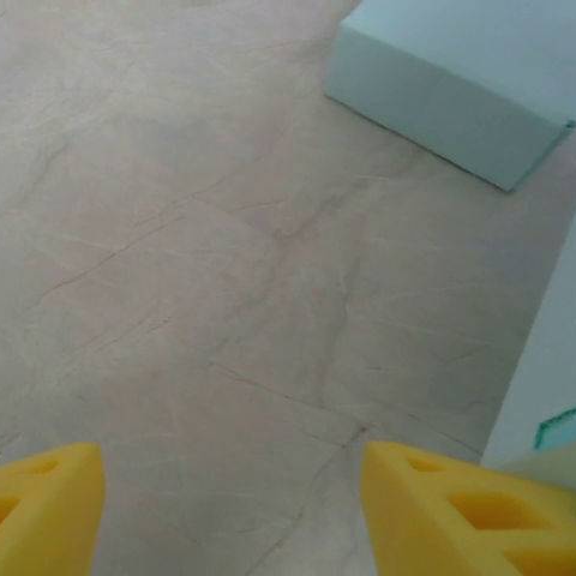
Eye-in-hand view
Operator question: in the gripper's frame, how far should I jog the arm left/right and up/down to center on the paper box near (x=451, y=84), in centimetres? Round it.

Right 9 centimetres, then up 6 centimetres.

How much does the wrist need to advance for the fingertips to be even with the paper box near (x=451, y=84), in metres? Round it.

0.14 metres.

